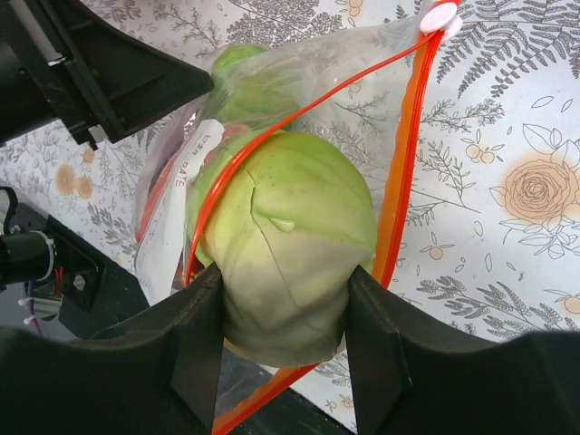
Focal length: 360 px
Q1. Please report the distance between the lens and the spot at pixel (261, 204). Give it in centimeters. Number only.
A1. 11.8

Q2. Let me know the depth of the spot at pixel (315, 297). Give it in centimeters. Number only.
A2. 11.6

Q3. I'm wondering how far the spot at pixel (503, 33) is from the spot at pixel (118, 327). Give it in centimeters. Number only.
A3. 28.4

Q4. Let me know the depth of the spot at pixel (503, 33). Give it in centimeters. Number only.
A4. 23.7

Q5. What depth would a depth sensor at the camera report for the spot at pixel (198, 378), in centimeters? Number only.
A5. 9.0

Q6. The spot at pixel (118, 327) — depth, in centimeters? Number only.
A6. 7.8

